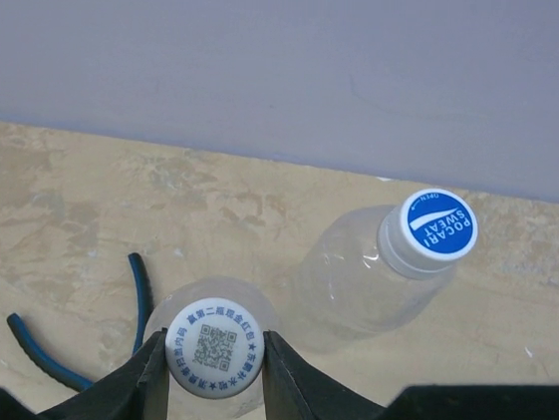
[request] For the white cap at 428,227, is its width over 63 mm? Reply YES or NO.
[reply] NO.
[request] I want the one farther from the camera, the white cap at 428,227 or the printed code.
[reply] The white cap.
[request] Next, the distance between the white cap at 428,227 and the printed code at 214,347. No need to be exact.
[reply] 93 mm.
